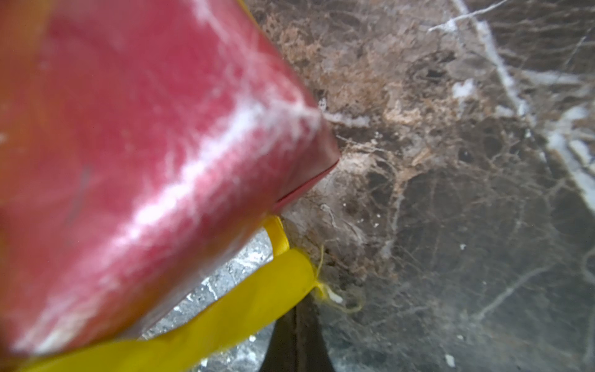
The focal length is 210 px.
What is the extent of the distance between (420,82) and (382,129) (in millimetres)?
25

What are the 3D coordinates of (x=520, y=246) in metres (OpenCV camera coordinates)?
(0.096, 0.025, 0.089)

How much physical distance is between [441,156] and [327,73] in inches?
2.47

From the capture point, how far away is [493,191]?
0.294ft

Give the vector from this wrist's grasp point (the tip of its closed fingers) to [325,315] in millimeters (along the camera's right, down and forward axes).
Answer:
(14, 10, 8)

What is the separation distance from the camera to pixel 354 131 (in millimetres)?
98

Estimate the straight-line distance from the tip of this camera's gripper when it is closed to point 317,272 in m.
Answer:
0.016

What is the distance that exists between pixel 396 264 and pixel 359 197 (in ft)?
0.109

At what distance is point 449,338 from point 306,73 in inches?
5.21

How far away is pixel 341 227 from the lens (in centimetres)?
10.1

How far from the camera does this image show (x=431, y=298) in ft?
0.312

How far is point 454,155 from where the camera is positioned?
0.300 feet

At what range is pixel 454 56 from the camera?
9.0 centimetres

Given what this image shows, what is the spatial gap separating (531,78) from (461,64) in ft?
0.089

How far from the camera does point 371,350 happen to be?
0.329 ft

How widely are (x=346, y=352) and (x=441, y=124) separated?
10.9 centimetres

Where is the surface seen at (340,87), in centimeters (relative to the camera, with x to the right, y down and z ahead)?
(2.1, -4.3, 9.9)

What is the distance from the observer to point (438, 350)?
0.313 feet

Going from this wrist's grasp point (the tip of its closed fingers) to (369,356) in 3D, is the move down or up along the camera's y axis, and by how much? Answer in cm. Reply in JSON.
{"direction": "down", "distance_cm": 2.7}

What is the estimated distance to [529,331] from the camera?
8.9cm

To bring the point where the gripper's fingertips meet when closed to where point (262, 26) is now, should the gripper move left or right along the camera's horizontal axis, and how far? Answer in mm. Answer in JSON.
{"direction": "left", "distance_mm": 18}

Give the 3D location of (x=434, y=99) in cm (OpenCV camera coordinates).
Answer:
(6.1, -3.5, 9.2)
